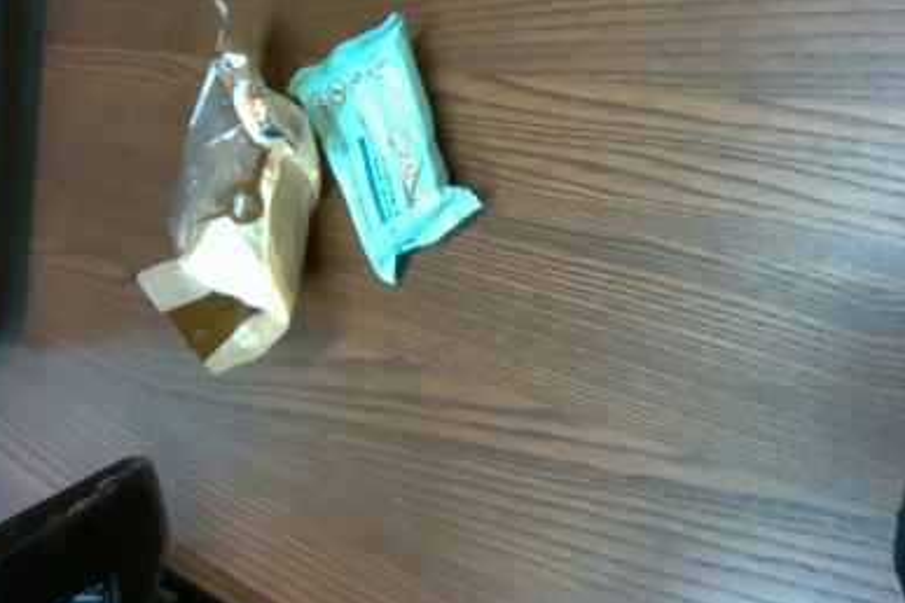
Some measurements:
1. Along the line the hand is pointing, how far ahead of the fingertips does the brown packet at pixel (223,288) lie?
It's 29.2 cm.
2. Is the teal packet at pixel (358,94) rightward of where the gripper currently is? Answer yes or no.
no
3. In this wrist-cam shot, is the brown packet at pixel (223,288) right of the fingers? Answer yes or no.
no
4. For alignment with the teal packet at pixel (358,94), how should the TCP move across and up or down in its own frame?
Move the gripper 9.2 cm left and 3.5 cm down.
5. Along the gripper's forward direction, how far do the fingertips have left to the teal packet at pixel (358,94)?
32.6 cm forward.
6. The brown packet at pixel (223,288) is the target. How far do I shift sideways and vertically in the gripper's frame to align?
Move 16.9 cm left and 13.5 cm down.
